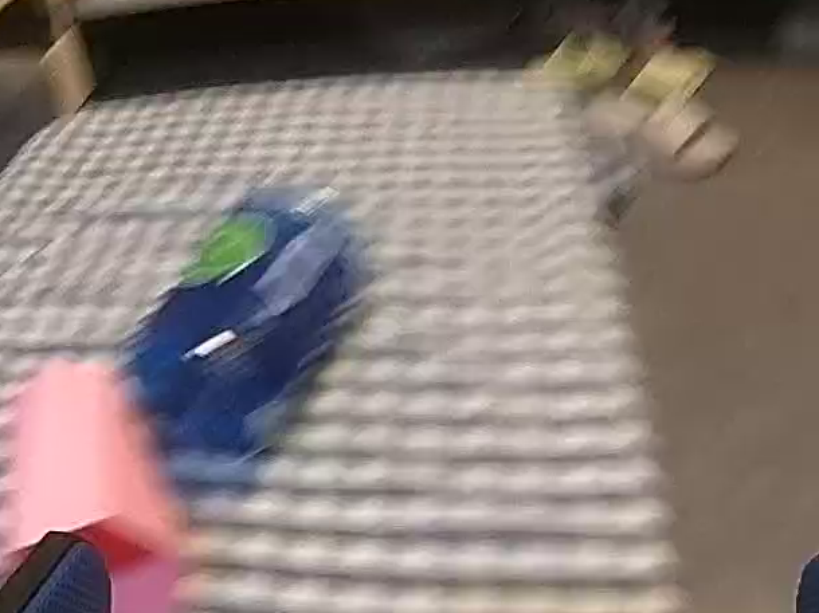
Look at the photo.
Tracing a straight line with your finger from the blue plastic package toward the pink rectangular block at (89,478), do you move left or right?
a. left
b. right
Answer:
a. left
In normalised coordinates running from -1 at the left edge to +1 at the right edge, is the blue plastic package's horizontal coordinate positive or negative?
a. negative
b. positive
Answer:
a. negative
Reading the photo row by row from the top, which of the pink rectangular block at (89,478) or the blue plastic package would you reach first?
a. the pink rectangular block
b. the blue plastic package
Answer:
b. the blue plastic package
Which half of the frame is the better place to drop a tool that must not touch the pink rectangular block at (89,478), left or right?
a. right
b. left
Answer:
a. right
